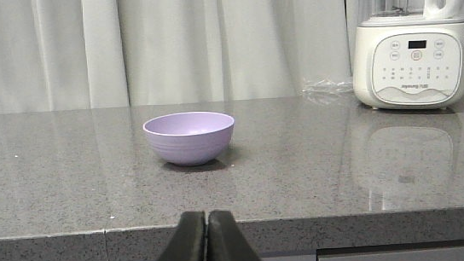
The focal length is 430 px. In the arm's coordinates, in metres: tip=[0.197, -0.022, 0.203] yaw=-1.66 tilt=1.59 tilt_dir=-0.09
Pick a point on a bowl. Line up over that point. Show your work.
Bowl: pixel (189, 137)
Spot straight below the gripper: below the image
Error right in the image: about -0.028 m
Error up in the image: about 0.418 m
Image right, in the arm's axes = (cos(yaw), sin(yaw)) = (cos(-1.66), sin(-1.66)) = (-0.089, -0.996)
Image up, in the arm's axes = (-sin(yaw), cos(yaw)) = (0.996, -0.089)
Move = error right * image right + error up * image up = -0.028 * (-0.089, -0.996) + 0.418 * (0.996, -0.089) = (0.419, -0.009) m
New position = tip + move = (0.197, -0.022) + (0.419, -0.009) = (0.616, -0.031) m
Length of the move = sqrt(0.419^2 + (-0.009)^2) = 0.419 m
Lined up before moving (within 0.02 m)? 0.419 >= 0.02, so no
